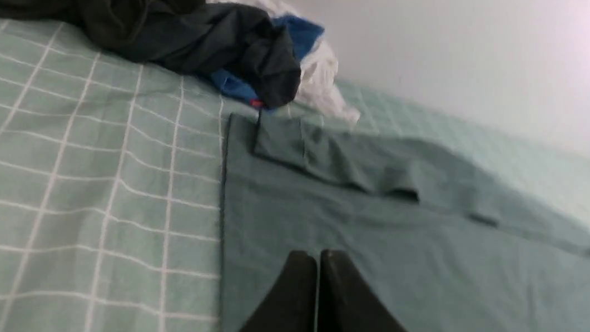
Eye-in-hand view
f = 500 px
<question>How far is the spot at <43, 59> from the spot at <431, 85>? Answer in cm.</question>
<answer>Around 62.3 centimeters.</answer>
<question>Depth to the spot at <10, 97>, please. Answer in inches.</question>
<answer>Around 19.0 inches.</answer>
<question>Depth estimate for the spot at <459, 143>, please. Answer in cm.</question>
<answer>Around 77.6 centimeters.</answer>
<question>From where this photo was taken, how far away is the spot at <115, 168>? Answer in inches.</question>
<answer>Around 17.6 inches.</answer>
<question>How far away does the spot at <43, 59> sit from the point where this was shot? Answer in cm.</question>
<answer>Around 55.0 centimeters.</answer>
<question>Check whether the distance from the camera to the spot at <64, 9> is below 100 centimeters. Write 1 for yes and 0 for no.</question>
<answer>1</answer>
